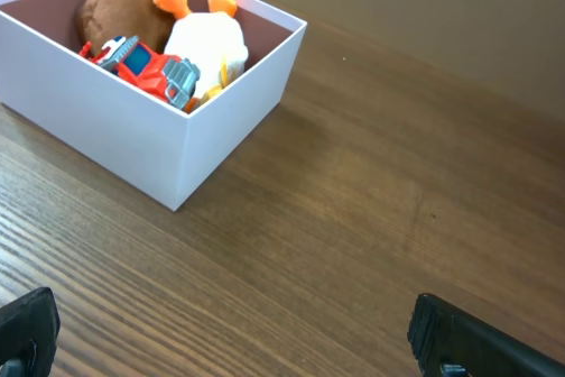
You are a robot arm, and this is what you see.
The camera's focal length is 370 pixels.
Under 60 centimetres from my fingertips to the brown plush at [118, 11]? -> Yes
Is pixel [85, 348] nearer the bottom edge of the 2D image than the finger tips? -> Yes
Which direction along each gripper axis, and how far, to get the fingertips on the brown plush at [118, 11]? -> Left by 10.6 centimetres, up by 6.9 centimetres, forward by 26.3 centimetres
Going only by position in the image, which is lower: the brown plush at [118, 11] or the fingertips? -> The fingertips
